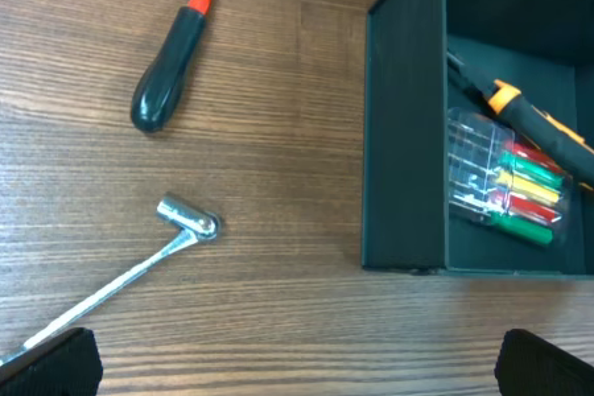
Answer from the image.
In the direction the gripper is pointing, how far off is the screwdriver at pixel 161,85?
16.1 cm in the pointing direction.
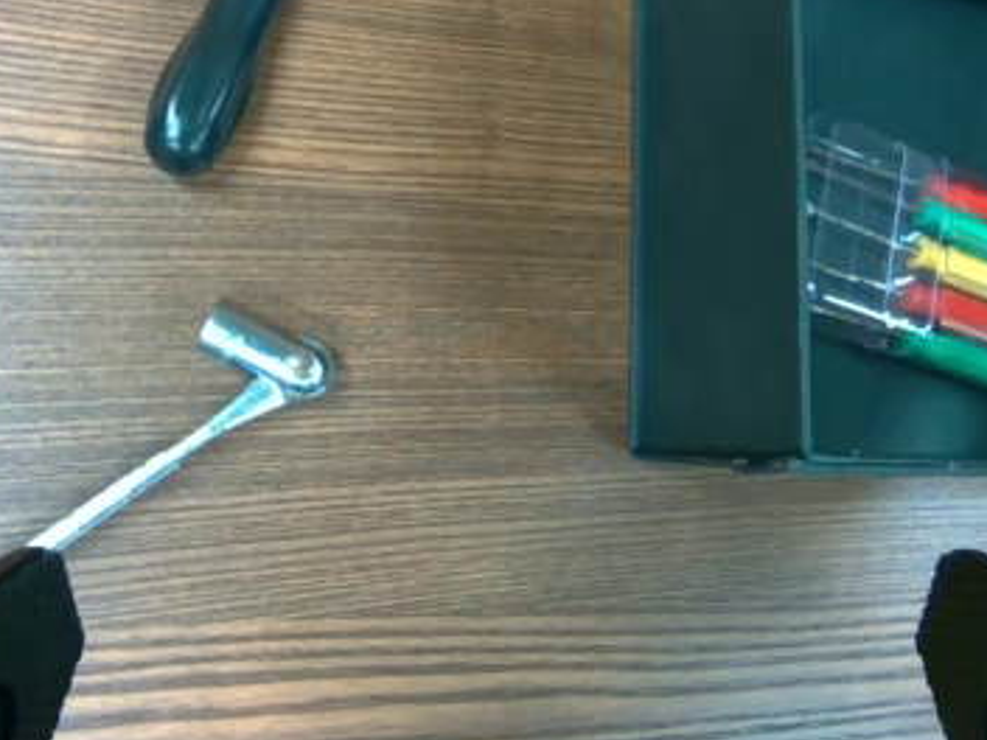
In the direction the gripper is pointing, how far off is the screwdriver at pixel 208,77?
16.1 cm in the pointing direction.
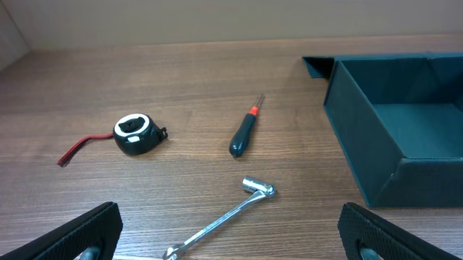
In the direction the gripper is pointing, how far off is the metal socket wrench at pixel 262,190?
12.5 cm in the pointing direction.
